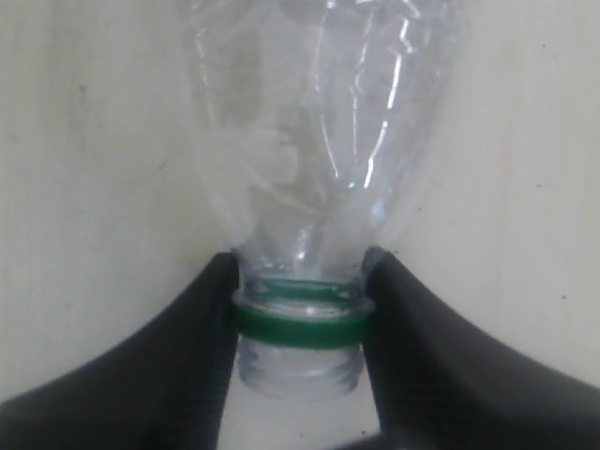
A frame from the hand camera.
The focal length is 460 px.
Q: Distance of the spot at (x=495, y=91) from camera < 0.2 metres? (Y/N)
A: Y
Q: Distance of the spot at (x=262, y=138) from camera < 0.3 metres? (Y/N)
A: Y
Q: Distance of the spot at (x=114, y=26) from camera < 0.06 metres? (Y/N)
A: N
Q: Distance of the spot at (x=587, y=306) from camera < 0.064 metres? (Y/N)
A: N
Q: Distance of the spot at (x=262, y=360) from camera < 0.073 metres? (Y/N)
A: N
Q: Distance of the spot at (x=419, y=103) from camera < 0.08 metres? (Y/N)
A: N
Q: Say how far the spot at (x=114, y=26) is from the spot at (x=262, y=360). Answer in a sentence.
A: A string stretched from the spot at (x=114, y=26) to the spot at (x=262, y=360) would measure 0.101 metres.
